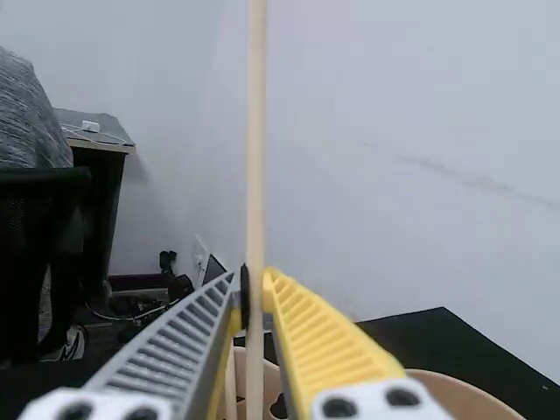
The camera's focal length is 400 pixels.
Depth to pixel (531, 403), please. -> Close to 51.2 centimeters.
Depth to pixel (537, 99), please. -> Close to 59.9 centimeters.
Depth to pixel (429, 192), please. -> Close to 74.2 centimeters.
